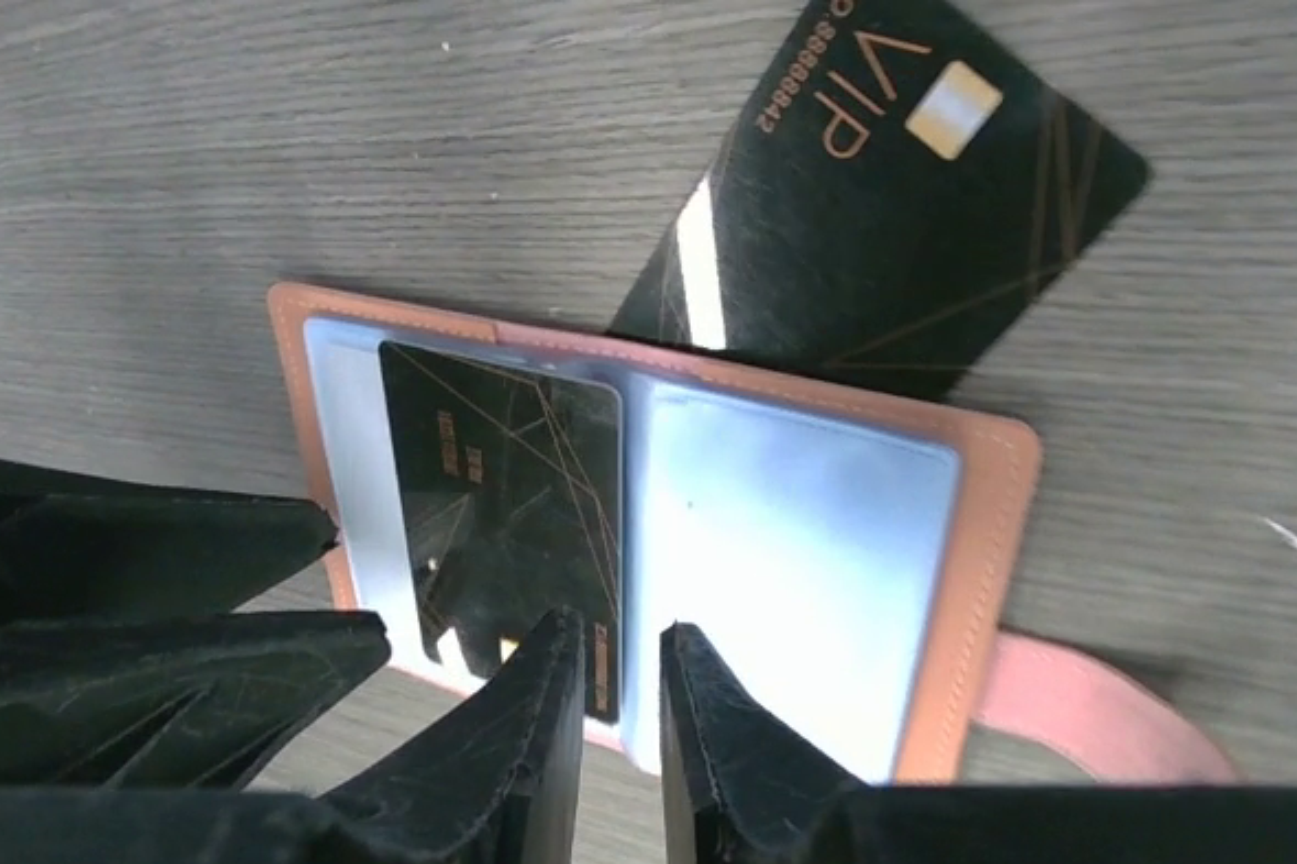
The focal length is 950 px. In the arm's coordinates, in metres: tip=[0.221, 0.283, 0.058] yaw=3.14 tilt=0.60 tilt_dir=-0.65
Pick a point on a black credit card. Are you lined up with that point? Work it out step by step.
Black credit card: pixel (915, 185)
Going straight down, the gripper lands at: (722, 529)
Gap right in the picture ≈ 0.025 m
Gap up in the picture ≈ 0.063 m
Picture right, in the arm's axes = (cos(yaw), sin(yaw)) = (cos(3.14), sin(3.14)) = (-1.000, 0.002)
Picture up, in the arm's axes = (-sin(yaw), cos(yaw)) = (-0.002, -1.000)
Move = gap right · picture right + gap up · picture up = 0.025 · (-1.000, 0.002) + 0.063 · (-0.002, -1.000) = (-0.025, -0.063) m
New position = tip + move = (0.221, 0.283) + (-0.025, -0.063) = (0.196, 0.220) m
Length of the move = √((-0.025)² + (-0.063)²) = 0.068 m
Lined up (within 0.02 m)? 0.068 ≥ 0.02, so no
